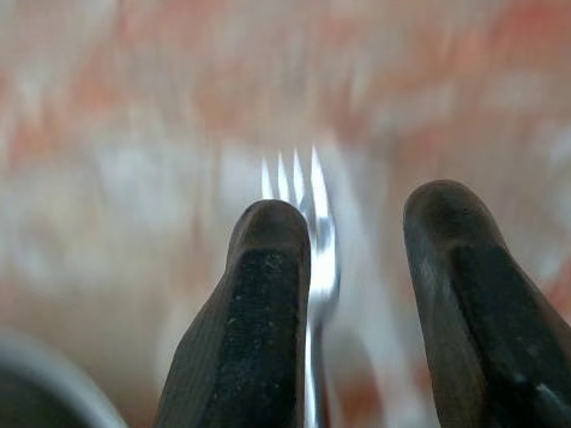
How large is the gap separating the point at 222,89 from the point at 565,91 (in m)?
0.14

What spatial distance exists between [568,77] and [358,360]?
136mm

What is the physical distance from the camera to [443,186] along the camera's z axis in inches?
3.73

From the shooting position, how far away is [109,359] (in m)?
0.17

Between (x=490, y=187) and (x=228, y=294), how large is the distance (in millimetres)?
130

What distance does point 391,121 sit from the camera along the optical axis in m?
0.19

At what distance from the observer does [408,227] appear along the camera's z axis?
99mm

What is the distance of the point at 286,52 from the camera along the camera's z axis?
0.745ft

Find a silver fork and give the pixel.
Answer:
(317, 233)

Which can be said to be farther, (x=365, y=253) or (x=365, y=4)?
(x=365, y=4)

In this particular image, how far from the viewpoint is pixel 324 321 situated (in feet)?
0.53

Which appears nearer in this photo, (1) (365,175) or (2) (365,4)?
(1) (365,175)

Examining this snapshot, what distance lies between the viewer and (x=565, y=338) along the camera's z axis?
5.8 centimetres

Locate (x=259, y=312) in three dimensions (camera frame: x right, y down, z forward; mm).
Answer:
(-3, 13, 64)

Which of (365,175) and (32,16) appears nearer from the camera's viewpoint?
(365,175)

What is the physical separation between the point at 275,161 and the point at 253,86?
44 millimetres

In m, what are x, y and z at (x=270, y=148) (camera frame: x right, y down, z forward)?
(-0.006, -0.027, 0.202)

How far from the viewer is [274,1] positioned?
248 millimetres
